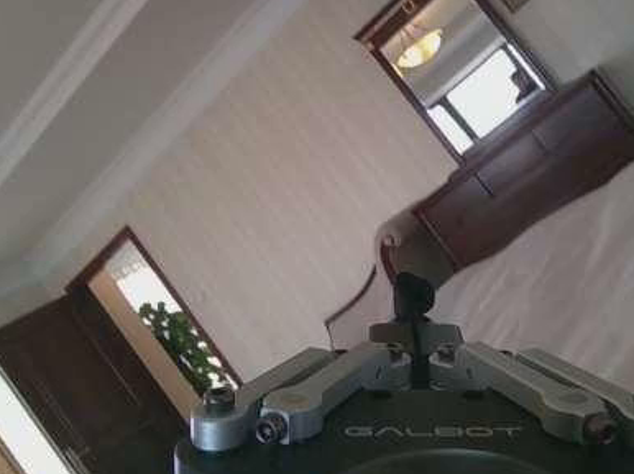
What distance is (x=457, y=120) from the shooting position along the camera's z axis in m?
3.576

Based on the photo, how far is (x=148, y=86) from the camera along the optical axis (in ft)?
13.014

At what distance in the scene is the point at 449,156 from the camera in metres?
3.678

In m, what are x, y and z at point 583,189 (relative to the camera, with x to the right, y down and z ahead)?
(1.257, -0.222, 2.916)

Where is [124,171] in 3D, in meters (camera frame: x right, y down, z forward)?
(-1.352, -0.472, 4.669)

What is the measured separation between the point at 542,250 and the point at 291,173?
304.6 centimetres

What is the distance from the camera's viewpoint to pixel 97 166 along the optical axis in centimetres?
454.5

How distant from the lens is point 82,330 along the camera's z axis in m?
5.220

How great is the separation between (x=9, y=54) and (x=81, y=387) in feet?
8.954

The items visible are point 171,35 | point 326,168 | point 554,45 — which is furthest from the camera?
point 326,168

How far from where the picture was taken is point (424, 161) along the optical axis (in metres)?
3.758

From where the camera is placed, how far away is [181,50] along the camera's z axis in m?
3.832

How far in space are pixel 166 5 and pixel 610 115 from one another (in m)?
2.260

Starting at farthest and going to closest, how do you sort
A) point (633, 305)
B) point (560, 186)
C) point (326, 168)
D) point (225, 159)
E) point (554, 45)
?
point (225, 159) > point (326, 168) > point (554, 45) > point (560, 186) > point (633, 305)

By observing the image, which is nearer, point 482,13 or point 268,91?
point 482,13

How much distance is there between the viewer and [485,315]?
3.625 feet

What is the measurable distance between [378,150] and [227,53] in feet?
3.770

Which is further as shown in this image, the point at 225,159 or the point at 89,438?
the point at 89,438

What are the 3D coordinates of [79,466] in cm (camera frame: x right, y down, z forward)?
(-160.5, 156.2, 468.2)

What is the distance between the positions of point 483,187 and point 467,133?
1.736 feet

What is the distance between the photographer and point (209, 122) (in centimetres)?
436.6

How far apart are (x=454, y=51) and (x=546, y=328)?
2.952 metres
